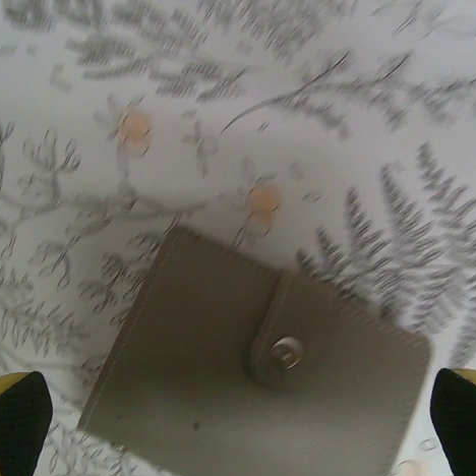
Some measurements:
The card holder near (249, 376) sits 0.038m from the gripper's fingertips.
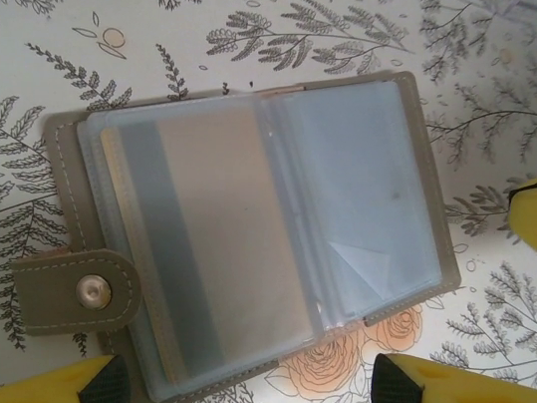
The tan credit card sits 0.052m from the gripper's fingertips.
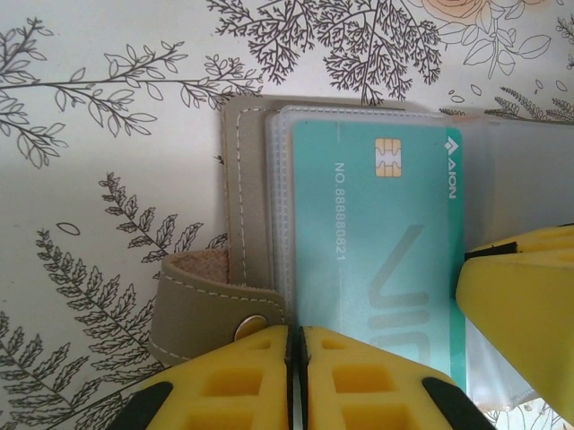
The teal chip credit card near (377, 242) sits 0.035m from the gripper's fingertips.
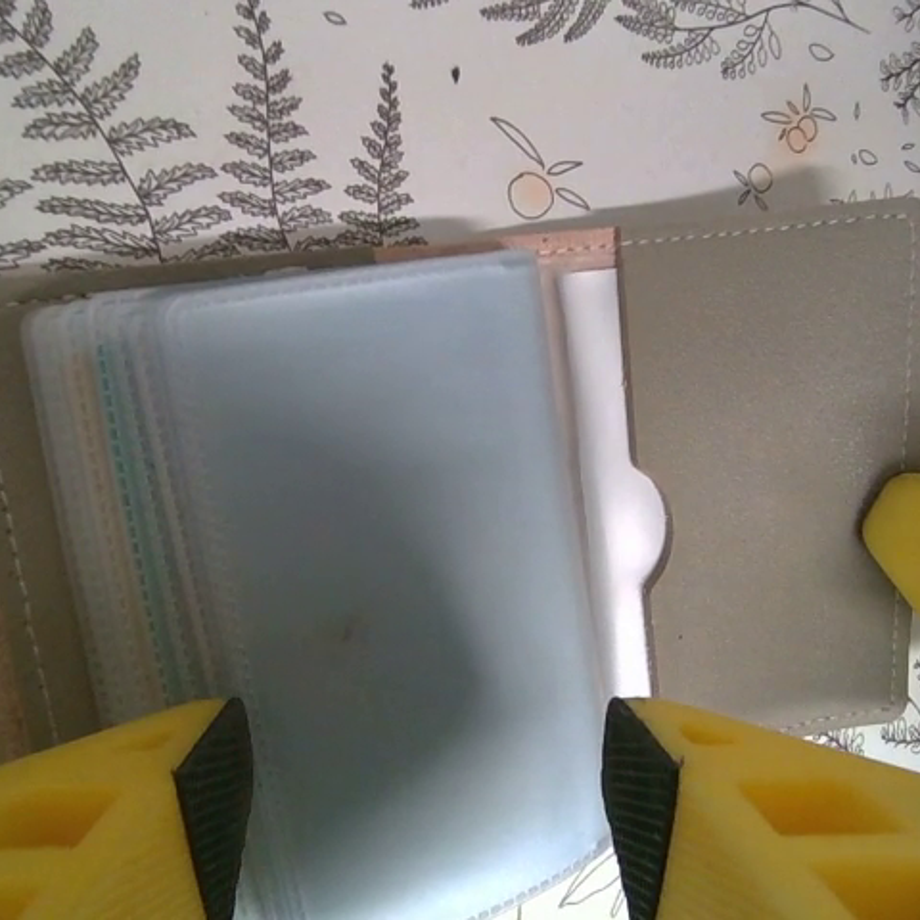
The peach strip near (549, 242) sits 0.081m from the gripper's fingertips.
